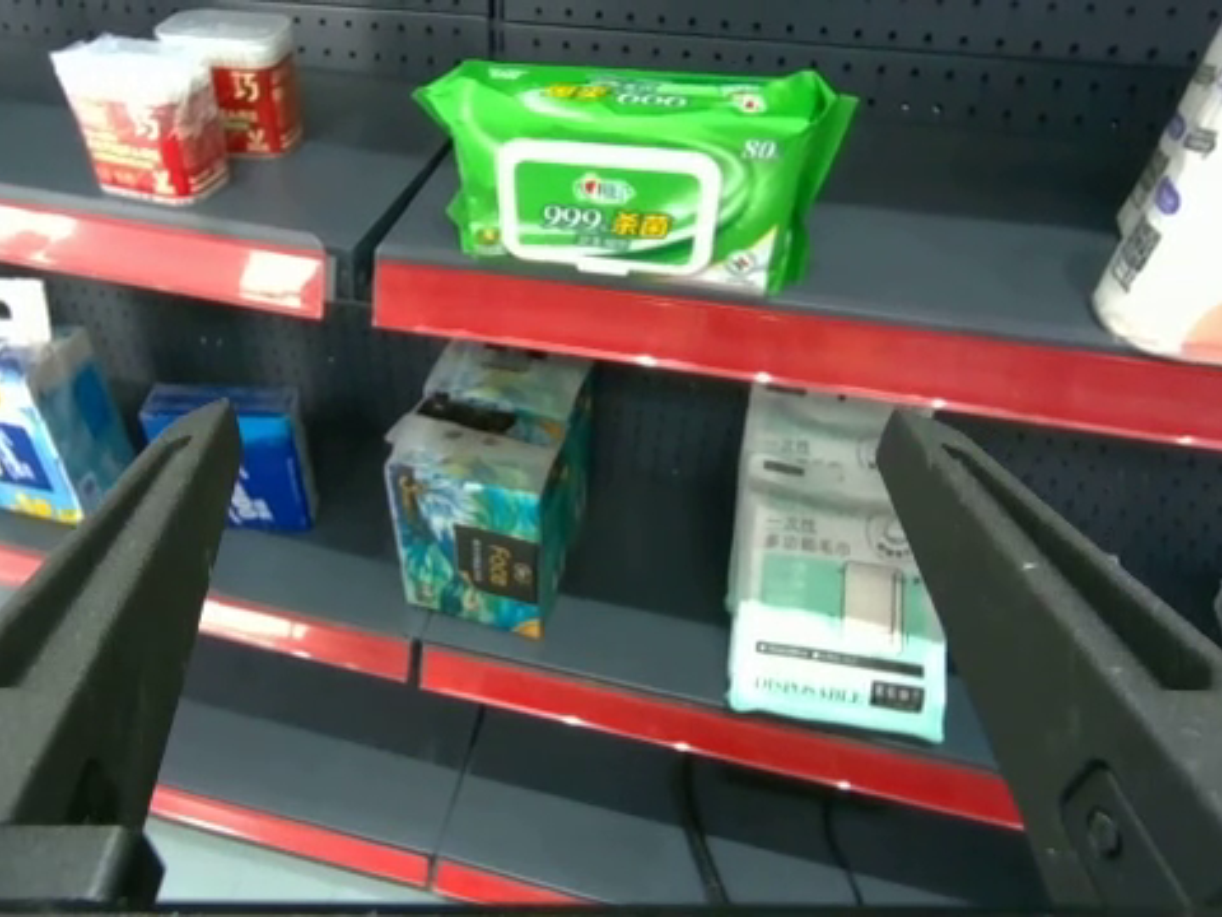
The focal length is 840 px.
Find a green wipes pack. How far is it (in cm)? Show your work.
Pixel: (637, 174)
Opposite edges: (459, 171), (821, 183)
Span in pixels = sqrt((821 - 459)^2 + (183 - 171)^2) = 362 px
Physical span ≈ 18.7 cm
Depth = focal length * physical span / span in pixels = 840 * 18.7 / 362 = 43.4 cm
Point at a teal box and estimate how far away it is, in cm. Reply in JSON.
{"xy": [21, 396], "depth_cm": 73.5}
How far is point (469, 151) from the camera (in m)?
0.442
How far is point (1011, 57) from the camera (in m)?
0.604
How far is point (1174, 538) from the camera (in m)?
0.835
